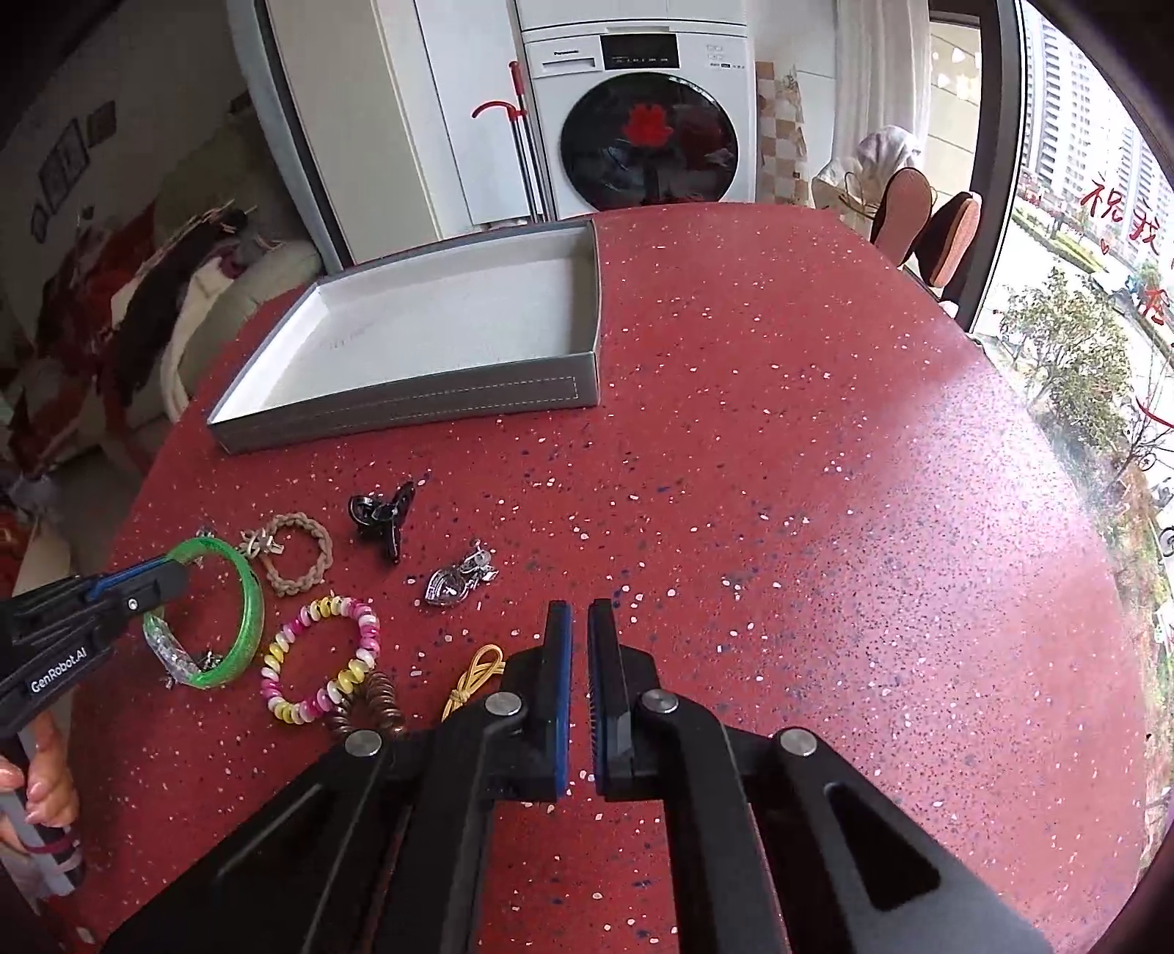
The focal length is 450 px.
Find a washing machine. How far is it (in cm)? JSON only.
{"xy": [690, 144], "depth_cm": 92.0}
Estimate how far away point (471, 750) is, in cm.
6.1
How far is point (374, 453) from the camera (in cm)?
25.0
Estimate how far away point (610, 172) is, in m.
1.016
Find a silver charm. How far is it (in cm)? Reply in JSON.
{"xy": [450, 584], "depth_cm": 18.7}
